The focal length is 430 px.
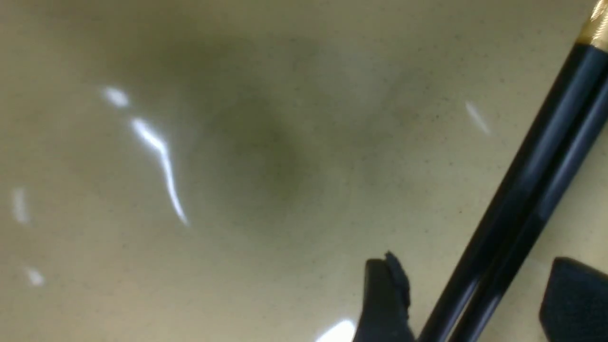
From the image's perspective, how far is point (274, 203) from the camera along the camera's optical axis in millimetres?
193

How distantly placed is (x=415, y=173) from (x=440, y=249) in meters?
0.040

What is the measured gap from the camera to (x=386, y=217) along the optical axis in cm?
19.8

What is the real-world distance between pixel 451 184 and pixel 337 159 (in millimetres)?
54

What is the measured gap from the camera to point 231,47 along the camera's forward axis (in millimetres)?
164

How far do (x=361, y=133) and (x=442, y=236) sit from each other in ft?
0.209

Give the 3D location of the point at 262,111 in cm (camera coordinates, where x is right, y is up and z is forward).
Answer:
(-2.1, 2.8, 18.1)

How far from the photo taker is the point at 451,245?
0.672 feet

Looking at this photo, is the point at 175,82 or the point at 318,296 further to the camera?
the point at 318,296

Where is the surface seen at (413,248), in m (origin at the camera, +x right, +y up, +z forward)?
(0.048, -0.033, 0.203)

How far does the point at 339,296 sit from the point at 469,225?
2.73 inches

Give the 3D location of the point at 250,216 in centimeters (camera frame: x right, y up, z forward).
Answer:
(-2.8, -1.7, 19.3)

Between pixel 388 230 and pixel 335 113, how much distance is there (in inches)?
2.36

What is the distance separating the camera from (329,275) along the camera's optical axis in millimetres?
202

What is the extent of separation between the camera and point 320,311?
20.5 cm

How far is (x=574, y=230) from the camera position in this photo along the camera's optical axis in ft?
0.715

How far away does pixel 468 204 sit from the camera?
0.201 m

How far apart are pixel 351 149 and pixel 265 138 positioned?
0.125 feet

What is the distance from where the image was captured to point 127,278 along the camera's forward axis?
177 millimetres

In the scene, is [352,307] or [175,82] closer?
[175,82]
